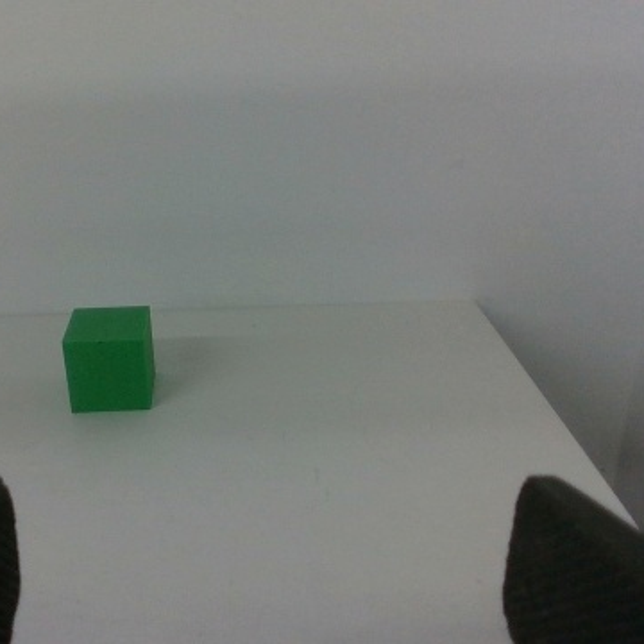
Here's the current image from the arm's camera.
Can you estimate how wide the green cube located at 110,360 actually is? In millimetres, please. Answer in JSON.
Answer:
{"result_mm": 53}
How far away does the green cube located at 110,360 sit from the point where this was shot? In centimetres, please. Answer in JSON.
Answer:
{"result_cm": 50}
